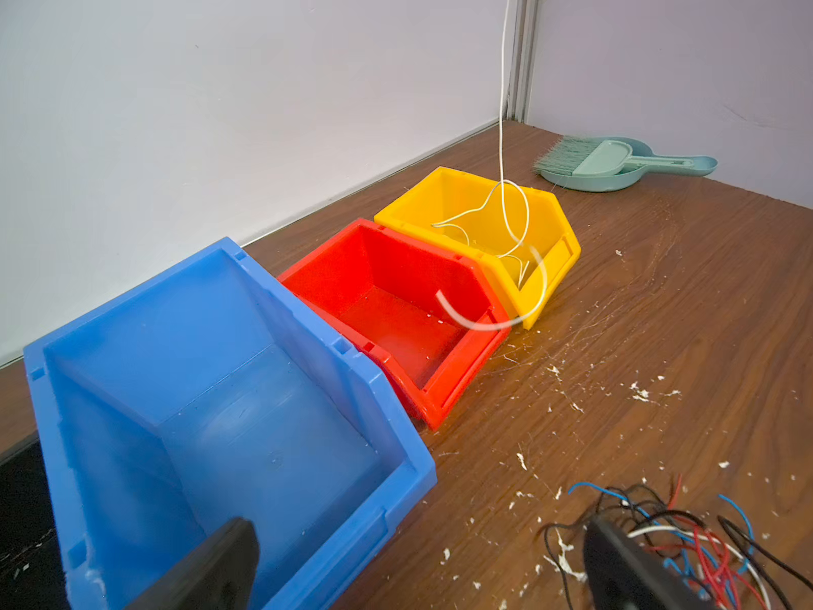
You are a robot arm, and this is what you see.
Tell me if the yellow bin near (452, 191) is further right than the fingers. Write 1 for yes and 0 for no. 1
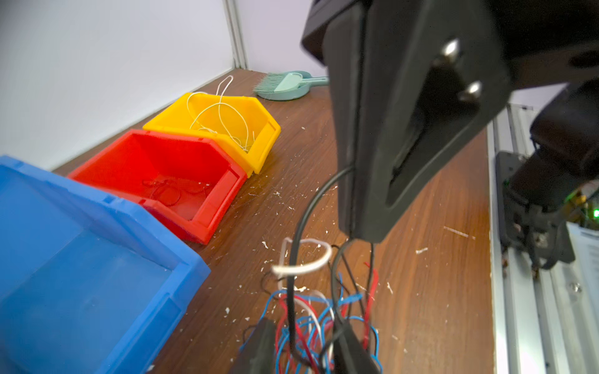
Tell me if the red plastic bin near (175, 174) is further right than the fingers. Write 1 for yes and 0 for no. 0
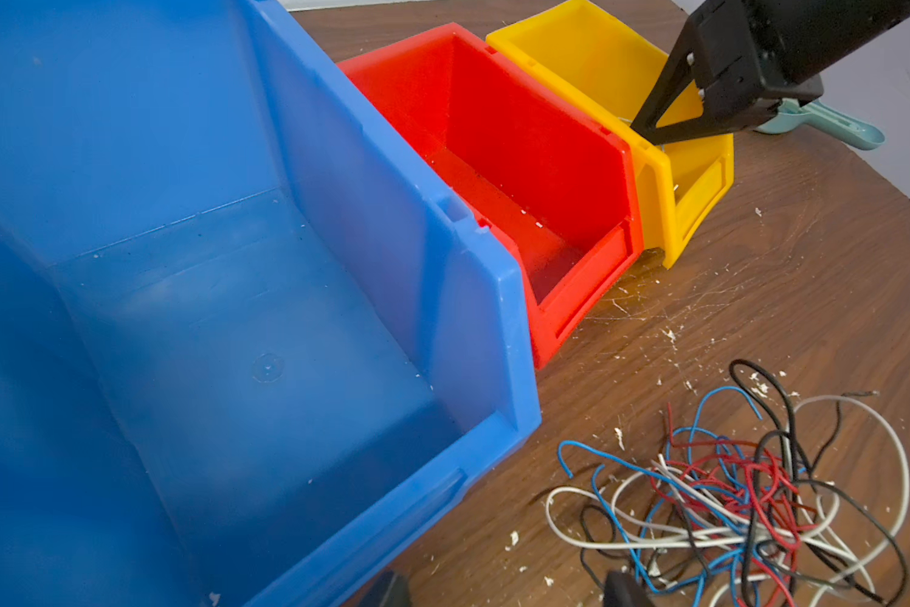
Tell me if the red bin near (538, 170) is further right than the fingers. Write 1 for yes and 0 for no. 1
